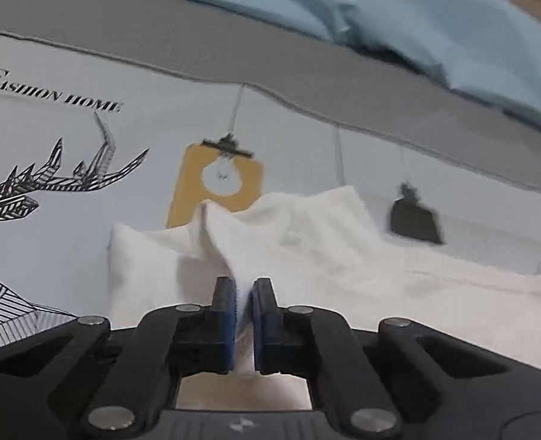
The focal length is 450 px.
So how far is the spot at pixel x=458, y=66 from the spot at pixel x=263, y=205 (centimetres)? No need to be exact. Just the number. 43
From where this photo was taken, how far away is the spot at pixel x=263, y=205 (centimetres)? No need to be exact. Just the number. 28
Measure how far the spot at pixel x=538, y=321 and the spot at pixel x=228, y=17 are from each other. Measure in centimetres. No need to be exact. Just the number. 46
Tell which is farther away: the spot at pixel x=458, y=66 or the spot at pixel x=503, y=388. spot at pixel x=458, y=66
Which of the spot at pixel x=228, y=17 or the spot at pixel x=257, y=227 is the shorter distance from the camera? spot at pixel x=257, y=227
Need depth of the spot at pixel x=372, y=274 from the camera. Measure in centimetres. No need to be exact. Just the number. 30
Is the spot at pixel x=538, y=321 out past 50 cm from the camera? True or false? False.
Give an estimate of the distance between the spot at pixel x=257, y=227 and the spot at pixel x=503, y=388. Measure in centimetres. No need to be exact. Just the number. 21
